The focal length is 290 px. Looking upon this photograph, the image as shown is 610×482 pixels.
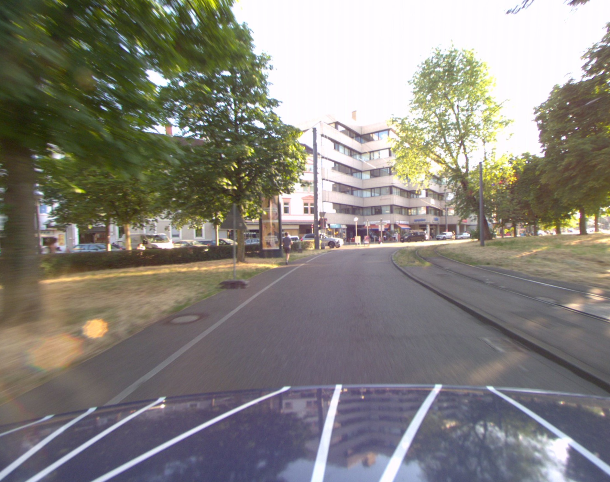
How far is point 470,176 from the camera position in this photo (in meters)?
28.1

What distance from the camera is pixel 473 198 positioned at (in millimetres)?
29068

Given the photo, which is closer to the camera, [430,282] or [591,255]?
[430,282]

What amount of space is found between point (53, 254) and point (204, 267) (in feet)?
55.0

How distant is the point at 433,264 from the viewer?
14.3 metres

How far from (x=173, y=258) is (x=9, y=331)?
11640mm

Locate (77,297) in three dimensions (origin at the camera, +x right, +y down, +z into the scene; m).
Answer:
(-5.56, 1.39, 8.09)

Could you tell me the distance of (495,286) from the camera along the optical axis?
7952 mm

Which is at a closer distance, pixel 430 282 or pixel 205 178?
pixel 430 282

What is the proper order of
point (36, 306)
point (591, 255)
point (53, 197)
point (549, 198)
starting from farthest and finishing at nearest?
point (549, 198) > point (53, 197) > point (591, 255) > point (36, 306)

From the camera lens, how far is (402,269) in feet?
41.5

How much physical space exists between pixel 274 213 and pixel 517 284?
45.5ft

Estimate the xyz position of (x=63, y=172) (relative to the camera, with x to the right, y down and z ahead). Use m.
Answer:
(-6.79, -1.97, 9.29)

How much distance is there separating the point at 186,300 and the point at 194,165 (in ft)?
19.6

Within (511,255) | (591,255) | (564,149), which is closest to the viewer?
(591,255)

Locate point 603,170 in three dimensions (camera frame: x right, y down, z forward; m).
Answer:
(17.32, -4.08, 15.07)

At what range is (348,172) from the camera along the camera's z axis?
214ft

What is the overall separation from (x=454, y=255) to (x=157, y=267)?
55.7 ft

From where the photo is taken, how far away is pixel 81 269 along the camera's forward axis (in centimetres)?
1362

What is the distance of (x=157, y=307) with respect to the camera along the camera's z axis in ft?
23.4

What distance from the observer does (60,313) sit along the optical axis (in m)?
6.44

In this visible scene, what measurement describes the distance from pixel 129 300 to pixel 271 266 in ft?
25.0
